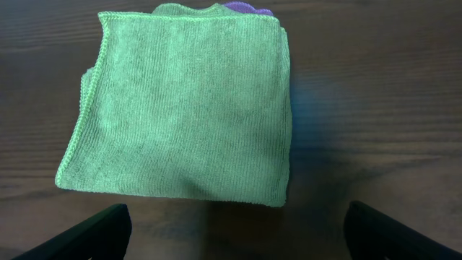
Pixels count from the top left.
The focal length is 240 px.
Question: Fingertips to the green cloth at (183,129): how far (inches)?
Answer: 3.1 inches

